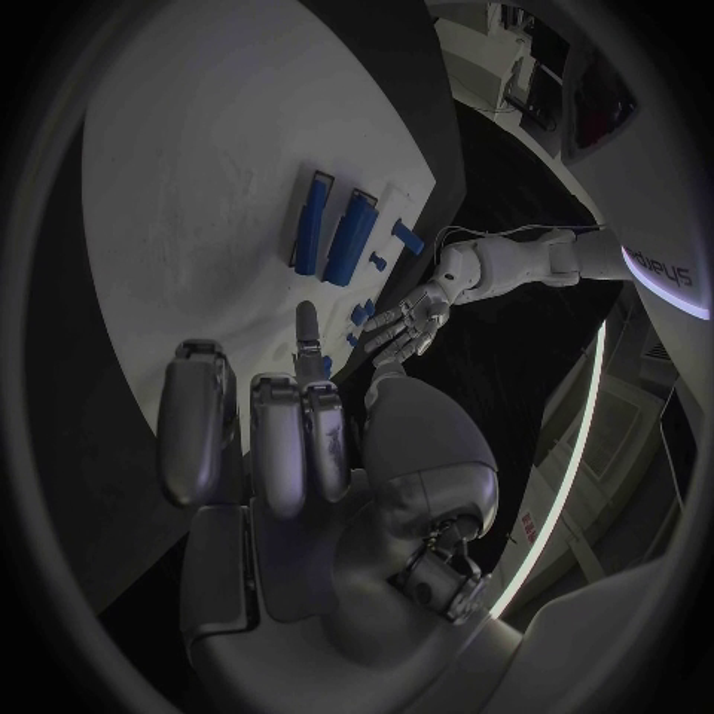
Wider than 3.6 cm? I mean the blue bar near 353,231. no
Range to the blue bar near 353,231? about 14.1 cm
